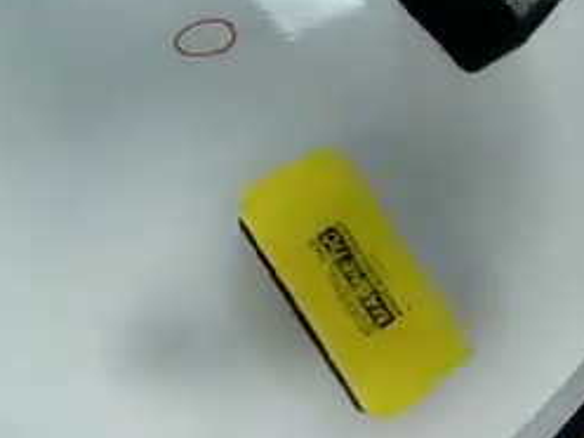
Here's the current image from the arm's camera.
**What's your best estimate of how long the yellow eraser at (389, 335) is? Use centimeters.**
I'd guess 10.8 cm.

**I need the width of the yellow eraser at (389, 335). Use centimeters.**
Somewhere near 5.2 cm.

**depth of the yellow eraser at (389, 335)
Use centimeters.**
Maybe 18.9 cm.

